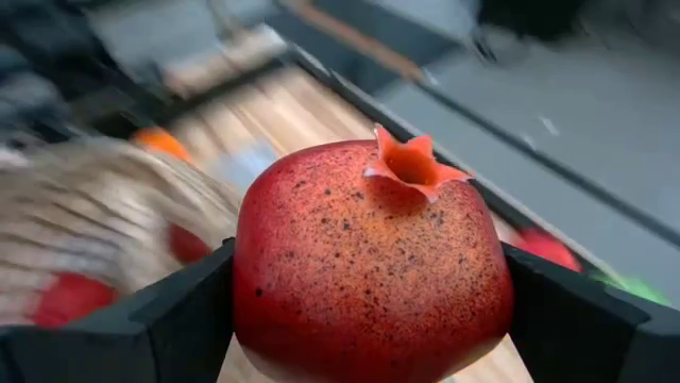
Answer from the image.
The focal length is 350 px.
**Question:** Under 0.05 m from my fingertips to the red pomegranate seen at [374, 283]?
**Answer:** yes

